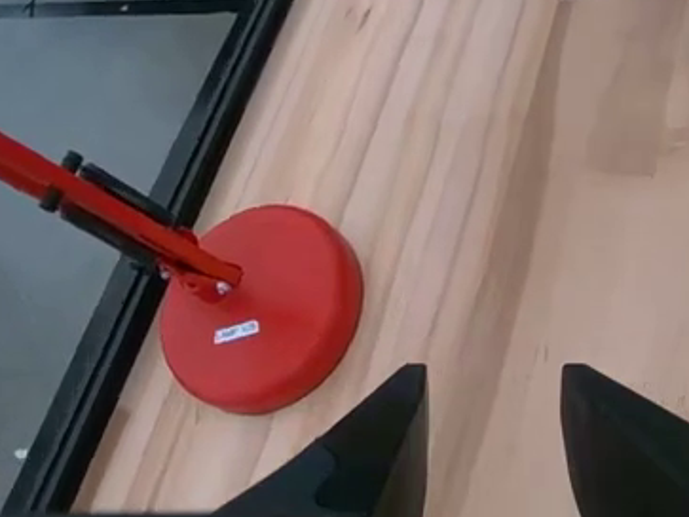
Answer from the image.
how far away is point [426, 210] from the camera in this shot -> Estimated at 43.0 cm.
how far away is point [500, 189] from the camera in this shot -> Estimated at 41.2 cm.
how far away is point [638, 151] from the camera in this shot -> Estimated at 37.8 cm.
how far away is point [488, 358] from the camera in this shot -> Estimated at 36.4 cm.
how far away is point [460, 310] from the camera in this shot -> Estimated at 38.6 cm.
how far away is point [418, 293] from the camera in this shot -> Estimated at 40.5 cm.
